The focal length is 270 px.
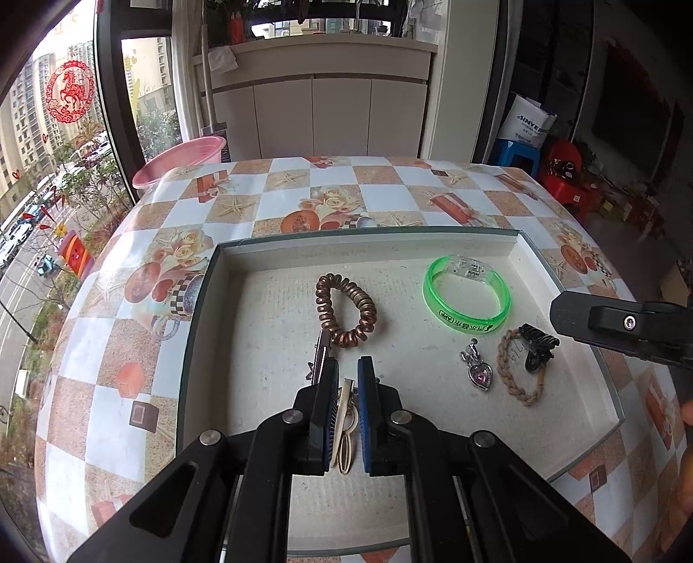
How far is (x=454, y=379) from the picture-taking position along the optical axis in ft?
0.538

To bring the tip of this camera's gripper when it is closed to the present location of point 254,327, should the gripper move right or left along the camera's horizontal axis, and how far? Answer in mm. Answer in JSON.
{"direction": "left", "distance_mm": 70}

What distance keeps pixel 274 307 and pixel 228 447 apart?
138 millimetres

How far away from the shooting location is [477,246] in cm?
23.6

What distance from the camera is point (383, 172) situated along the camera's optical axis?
0.361m

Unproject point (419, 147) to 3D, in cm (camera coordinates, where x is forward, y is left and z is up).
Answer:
(129.8, -39.4, 83.5)

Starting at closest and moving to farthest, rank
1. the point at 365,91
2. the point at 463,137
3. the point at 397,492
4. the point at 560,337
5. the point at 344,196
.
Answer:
the point at 397,492, the point at 560,337, the point at 344,196, the point at 365,91, the point at 463,137

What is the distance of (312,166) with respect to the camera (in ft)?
1.214

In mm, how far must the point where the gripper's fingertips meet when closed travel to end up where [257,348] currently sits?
79

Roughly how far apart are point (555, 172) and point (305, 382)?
1955mm

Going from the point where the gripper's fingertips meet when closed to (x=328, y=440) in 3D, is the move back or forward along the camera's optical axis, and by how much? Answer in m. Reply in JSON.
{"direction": "back", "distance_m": 0.055}

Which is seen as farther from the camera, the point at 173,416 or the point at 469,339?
the point at 469,339

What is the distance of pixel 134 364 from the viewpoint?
153 mm

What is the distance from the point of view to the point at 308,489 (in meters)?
0.120

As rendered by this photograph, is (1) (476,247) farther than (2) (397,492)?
Yes

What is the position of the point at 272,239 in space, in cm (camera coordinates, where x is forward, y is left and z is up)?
(20.4, 6.2, 4.6)

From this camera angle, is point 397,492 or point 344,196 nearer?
point 397,492

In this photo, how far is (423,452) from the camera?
6.3 cm

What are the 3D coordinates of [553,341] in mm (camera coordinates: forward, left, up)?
(144, -141, -31)

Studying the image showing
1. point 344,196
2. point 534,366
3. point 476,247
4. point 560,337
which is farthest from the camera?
point 344,196

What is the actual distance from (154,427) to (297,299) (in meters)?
0.147

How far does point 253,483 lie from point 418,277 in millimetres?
200

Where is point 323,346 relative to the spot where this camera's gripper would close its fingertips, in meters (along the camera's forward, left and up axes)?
(0.038, 0.016, 0.003)

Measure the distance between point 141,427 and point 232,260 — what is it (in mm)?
152

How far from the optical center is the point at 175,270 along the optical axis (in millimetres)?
217

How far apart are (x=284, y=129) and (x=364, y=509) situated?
4.802 ft

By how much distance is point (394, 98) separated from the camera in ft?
3.482
